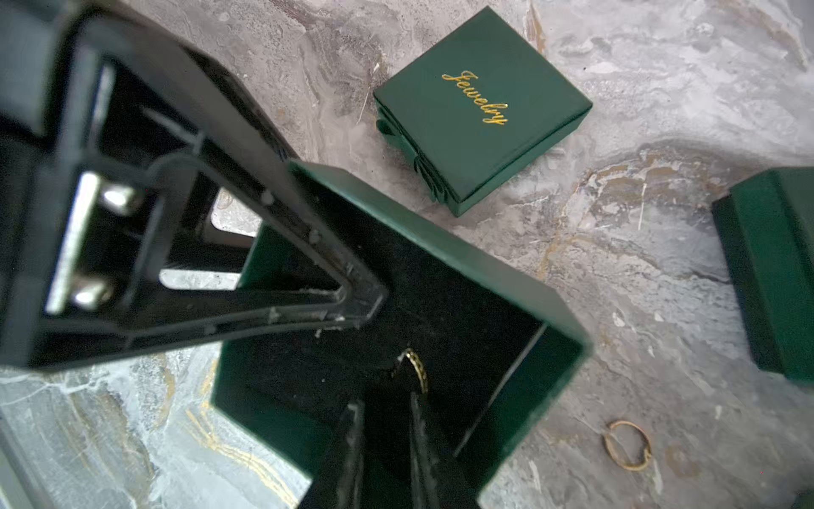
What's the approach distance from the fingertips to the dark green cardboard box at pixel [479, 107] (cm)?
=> 11.1 cm
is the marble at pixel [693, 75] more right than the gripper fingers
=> Yep
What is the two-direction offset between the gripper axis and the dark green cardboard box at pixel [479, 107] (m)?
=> Right 0.047 m, up 0.084 m
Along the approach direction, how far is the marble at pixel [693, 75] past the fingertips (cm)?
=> 14.3 cm
